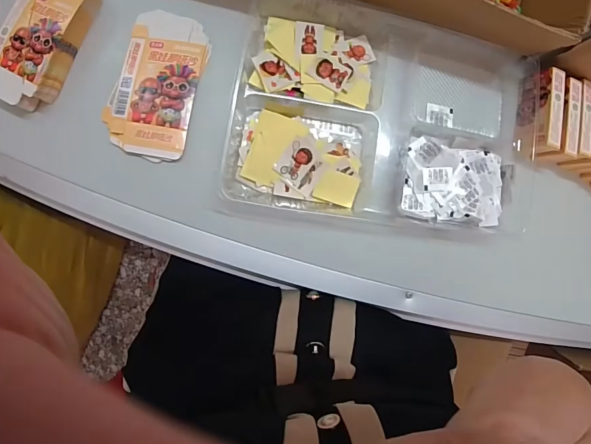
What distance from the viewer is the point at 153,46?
0.377 meters

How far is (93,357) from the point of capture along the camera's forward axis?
1.066m

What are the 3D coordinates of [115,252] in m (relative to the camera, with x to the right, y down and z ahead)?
(-0.456, 0.086, 0.974)

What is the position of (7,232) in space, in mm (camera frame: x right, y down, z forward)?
(-490, 33, 575)

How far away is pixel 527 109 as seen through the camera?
1.309 feet

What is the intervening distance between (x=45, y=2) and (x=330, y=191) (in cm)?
35.8

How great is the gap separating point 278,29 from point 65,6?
0.735ft

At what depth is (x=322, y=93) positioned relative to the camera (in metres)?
0.386

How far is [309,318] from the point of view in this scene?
0.401 m

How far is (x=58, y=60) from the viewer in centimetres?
34.7

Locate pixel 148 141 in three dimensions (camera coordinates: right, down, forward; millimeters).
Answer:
(-146, -75, 383)

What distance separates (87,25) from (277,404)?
41.3cm

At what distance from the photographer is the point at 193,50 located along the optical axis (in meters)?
0.383

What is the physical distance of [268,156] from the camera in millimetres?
389

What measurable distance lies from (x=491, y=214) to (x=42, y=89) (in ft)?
1.606

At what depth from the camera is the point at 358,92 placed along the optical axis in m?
0.398

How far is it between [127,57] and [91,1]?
79mm
